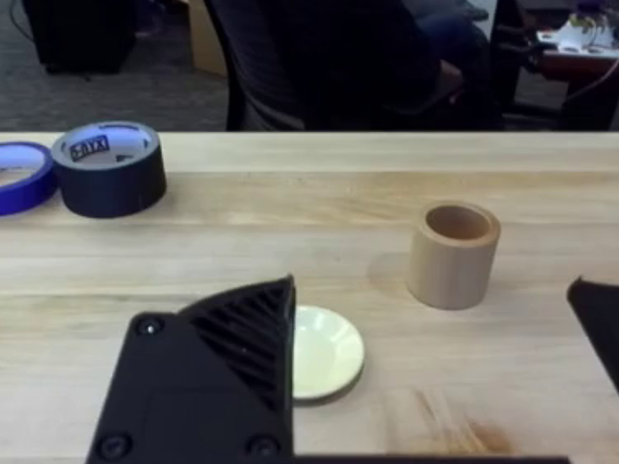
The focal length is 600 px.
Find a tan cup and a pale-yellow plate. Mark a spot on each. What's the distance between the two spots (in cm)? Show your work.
Tan cup: pixel (453, 256), depth ≈ 40.3 cm
Pale-yellow plate: pixel (321, 352), depth ≈ 39.1 cm
Gap across the image ≈ 10.9 cm
Depth gap = 40.3 - 39.1 = 1.2 cm
Total distance = √(gap across the image² + depth gap²) = √(10.9² + 1.2²) = 11.0 cm
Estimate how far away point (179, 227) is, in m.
0.513
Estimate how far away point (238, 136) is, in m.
0.651
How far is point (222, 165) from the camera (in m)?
0.598
